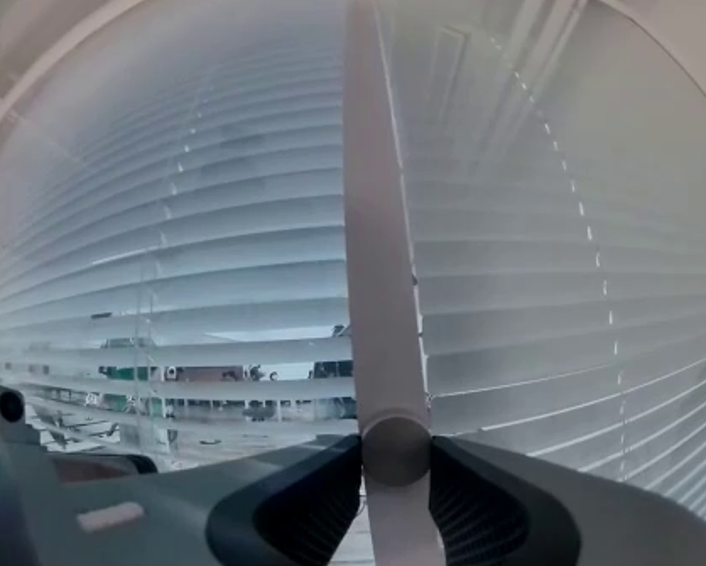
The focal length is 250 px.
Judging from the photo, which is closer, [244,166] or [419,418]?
[419,418]

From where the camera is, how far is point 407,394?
0.329 feet

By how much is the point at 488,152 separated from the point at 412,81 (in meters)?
0.103

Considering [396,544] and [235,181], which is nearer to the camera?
[396,544]

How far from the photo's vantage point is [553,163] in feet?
0.561

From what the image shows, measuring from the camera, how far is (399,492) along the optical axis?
0.090 meters

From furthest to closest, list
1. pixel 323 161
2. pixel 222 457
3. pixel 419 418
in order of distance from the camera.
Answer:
pixel 323 161, pixel 222 457, pixel 419 418

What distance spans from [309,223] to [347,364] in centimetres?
9.7

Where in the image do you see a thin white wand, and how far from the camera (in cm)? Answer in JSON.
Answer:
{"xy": [377, 255], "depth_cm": 11.7}

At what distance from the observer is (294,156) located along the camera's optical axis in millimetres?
196

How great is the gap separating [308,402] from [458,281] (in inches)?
4.64

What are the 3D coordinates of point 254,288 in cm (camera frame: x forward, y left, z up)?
(16.7, 6.5, -0.3)

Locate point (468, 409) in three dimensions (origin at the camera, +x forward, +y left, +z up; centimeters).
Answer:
(12.4, -6.5, -7.2)

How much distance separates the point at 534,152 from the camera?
17.5 centimetres

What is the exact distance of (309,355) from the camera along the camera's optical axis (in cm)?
15.1

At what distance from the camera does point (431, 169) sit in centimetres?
17.2

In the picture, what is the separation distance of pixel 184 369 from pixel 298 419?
0.087 meters

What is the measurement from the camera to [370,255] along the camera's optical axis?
0.386 ft
